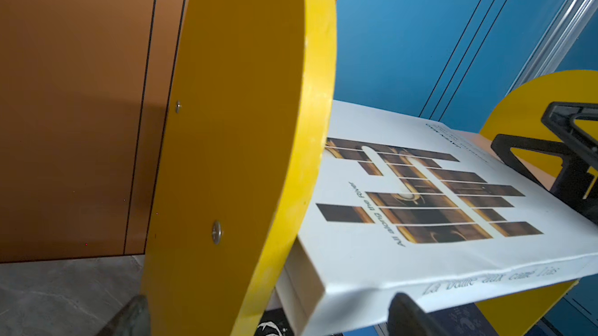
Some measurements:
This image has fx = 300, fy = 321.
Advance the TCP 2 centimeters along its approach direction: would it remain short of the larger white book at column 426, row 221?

yes

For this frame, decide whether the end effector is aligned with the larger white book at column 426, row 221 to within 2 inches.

no

